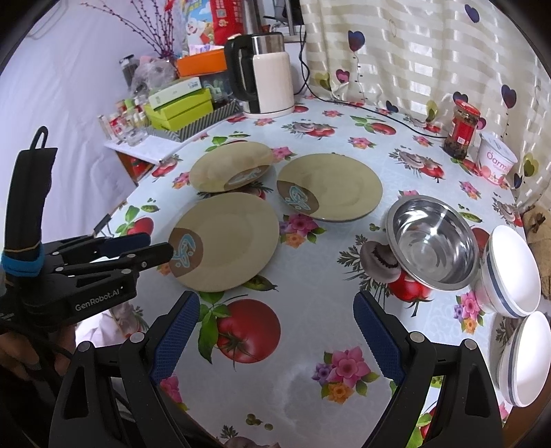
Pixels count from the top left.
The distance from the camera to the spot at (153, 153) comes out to 19 inches.
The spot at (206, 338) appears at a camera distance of 8 inches.
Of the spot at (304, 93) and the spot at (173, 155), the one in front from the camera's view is the spot at (173, 155).
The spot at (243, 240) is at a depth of 10 inches.
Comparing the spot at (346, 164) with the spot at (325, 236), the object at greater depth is the spot at (346, 164).
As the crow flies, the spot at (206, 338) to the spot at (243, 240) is 5 inches.
